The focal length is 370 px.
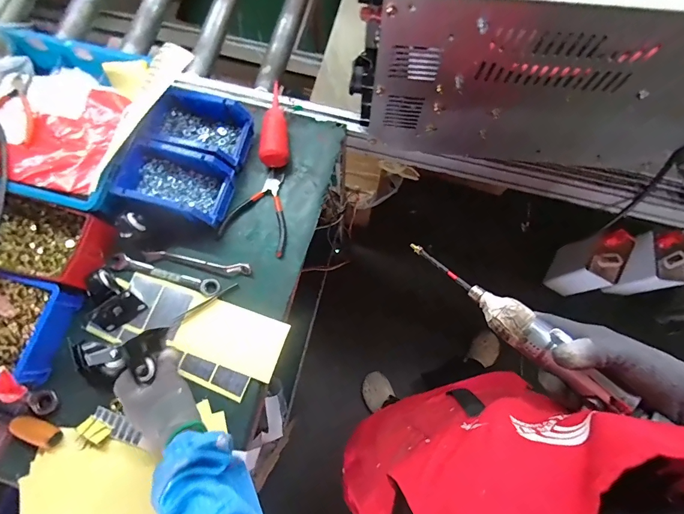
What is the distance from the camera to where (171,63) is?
59.7 centimetres

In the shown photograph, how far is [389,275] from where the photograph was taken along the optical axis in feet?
4.258

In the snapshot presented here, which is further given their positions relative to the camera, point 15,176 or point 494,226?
point 494,226

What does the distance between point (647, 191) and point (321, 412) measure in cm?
101.4

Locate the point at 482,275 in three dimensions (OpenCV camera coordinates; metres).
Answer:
(0.581, 0.078, 1.531)

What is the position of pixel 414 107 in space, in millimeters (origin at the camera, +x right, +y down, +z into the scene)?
(113, -232, 574)

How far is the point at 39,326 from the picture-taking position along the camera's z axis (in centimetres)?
52.8

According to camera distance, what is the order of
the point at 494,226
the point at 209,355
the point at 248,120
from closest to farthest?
the point at 209,355 < the point at 248,120 < the point at 494,226

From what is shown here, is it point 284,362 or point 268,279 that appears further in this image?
point 284,362

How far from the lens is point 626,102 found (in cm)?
53.4

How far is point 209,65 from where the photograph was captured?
767 millimetres

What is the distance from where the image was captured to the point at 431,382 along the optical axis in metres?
1.225

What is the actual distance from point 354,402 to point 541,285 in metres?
0.840

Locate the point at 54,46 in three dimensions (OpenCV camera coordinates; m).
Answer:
(-0.506, -0.370, 0.650)

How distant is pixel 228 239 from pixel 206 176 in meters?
0.116

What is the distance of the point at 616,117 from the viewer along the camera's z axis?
56.3 cm

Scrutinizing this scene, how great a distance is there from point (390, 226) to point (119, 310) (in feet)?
3.698

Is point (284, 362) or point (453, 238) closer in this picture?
point (284, 362)

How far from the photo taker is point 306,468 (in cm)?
107.3

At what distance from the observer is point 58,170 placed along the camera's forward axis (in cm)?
58.2

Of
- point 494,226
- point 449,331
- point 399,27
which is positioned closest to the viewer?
point 399,27

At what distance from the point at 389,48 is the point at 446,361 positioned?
101.0 centimetres

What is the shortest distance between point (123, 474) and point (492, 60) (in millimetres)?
753
